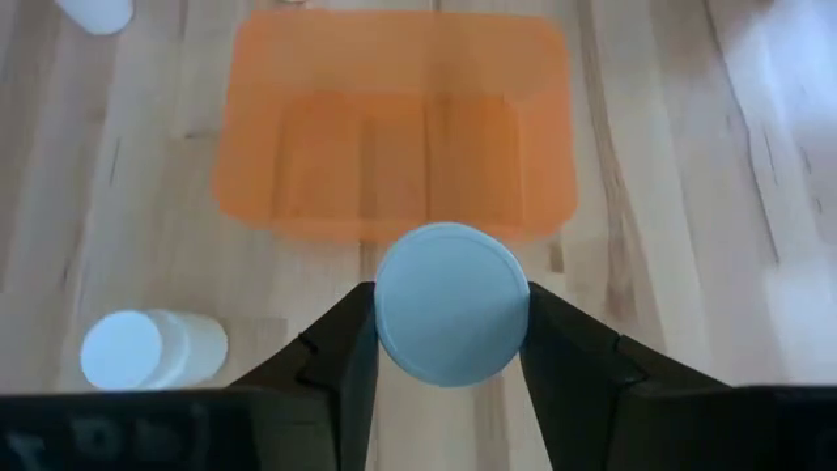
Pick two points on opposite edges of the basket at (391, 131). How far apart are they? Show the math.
Physical size ≈ 18.9 cm
Opposite edges: (223, 125), (571, 130)
Size in pixels = √((571 − 223)² + (130 − 125)²) = 348 px
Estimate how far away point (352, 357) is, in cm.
7.3
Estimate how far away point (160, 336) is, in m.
0.192
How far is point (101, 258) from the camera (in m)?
0.269
